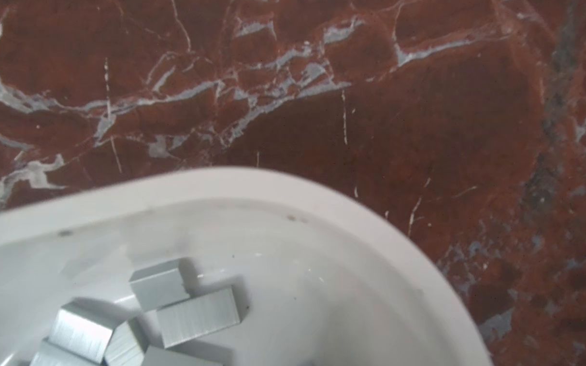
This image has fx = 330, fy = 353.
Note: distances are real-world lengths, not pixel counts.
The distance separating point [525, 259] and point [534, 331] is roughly 2.5 cm.
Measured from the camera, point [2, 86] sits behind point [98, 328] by 2.4 cm.
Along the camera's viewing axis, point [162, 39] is 13.9 cm out.
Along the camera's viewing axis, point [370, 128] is 13.2 cm out.
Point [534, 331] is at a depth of 11.7 cm.
